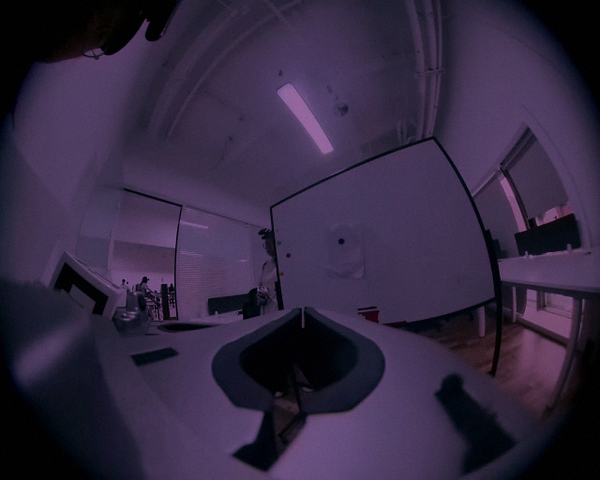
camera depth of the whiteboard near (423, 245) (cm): 52.4
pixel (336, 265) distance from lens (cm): 74.1
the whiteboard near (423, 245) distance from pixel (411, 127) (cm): 259.4
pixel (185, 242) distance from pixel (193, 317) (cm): 105.4
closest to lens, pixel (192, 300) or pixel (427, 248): pixel (427, 248)
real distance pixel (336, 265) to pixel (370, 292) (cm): 22.1
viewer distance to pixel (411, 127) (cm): 165.8
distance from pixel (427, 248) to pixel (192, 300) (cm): 241.2
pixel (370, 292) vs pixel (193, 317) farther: pixel (193, 317)
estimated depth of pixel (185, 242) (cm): 171.4
